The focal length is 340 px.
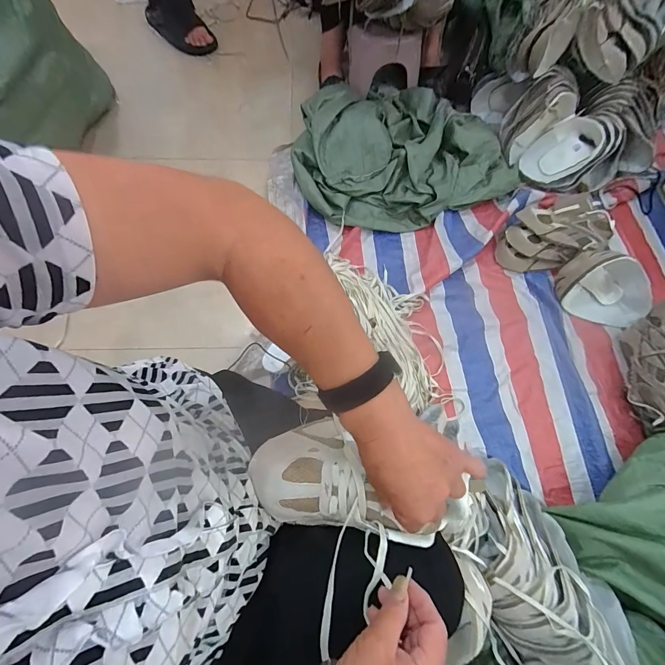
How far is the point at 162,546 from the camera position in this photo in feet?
0.705

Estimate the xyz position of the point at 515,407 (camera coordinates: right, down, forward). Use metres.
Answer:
(0.437, 0.178, 0.818)

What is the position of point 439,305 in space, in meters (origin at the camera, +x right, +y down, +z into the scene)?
(0.279, -0.071, 0.893)

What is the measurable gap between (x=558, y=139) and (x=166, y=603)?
1.375 metres

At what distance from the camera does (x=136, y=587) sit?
0.199 metres

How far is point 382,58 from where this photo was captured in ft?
3.379

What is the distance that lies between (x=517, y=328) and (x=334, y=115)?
76.4cm

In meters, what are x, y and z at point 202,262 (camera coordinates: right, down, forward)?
(-0.081, -0.044, 0.213)

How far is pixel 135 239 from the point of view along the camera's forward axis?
19.0cm

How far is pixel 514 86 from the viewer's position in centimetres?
108.1

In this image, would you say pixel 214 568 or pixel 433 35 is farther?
pixel 433 35

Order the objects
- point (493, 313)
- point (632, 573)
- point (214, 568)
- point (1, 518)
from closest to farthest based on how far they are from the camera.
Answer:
point (1, 518) → point (214, 568) → point (632, 573) → point (493, 313)

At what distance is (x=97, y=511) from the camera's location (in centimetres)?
18.8

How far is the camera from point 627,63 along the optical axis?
869mm

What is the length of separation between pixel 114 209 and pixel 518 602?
2.525ft

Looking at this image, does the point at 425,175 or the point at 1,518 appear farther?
the point at 425,175

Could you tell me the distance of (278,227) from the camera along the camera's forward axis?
9.20 inches

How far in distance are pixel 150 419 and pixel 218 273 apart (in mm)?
111

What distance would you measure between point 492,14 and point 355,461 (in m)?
1.414

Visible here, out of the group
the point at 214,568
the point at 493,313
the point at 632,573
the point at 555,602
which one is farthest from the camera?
the point at 493,313

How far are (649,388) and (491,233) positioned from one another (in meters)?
0.511

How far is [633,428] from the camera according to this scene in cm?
80.7

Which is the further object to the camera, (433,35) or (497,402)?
(433,35)
